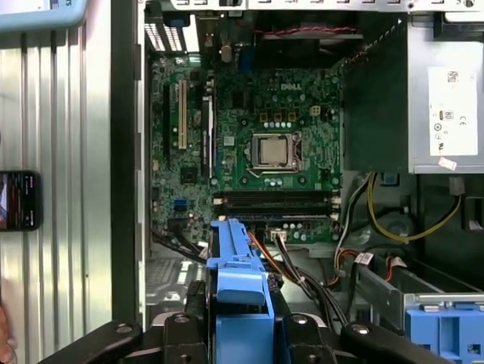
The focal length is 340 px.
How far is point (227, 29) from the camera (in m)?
0.347
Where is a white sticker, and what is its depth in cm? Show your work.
Position in the image: (453, 87)
Opposite edges: (452, 68), (454, 154)
Apparent size = √((454 - 452)² + (154 - 68)²) = 86 px
Actual size ≈ 7.7 cm
Distance = focal length · actual size / apparent size = 340 · 7.7 / 86 = 30.4 cm
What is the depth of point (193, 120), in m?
0.429
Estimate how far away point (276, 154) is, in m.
0.429
